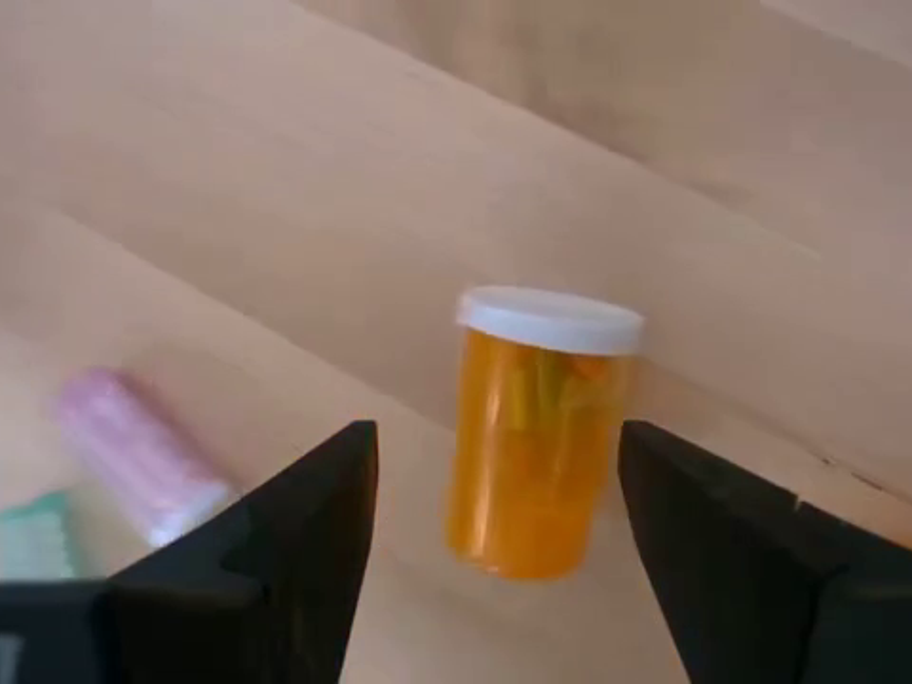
Laterally, the white cap at 551,320 lies away from the gripper tips by 0.4 inches right.
Along where the gripper points, the separation between its tips and the white cap at 551,320 is 1.4 inches.
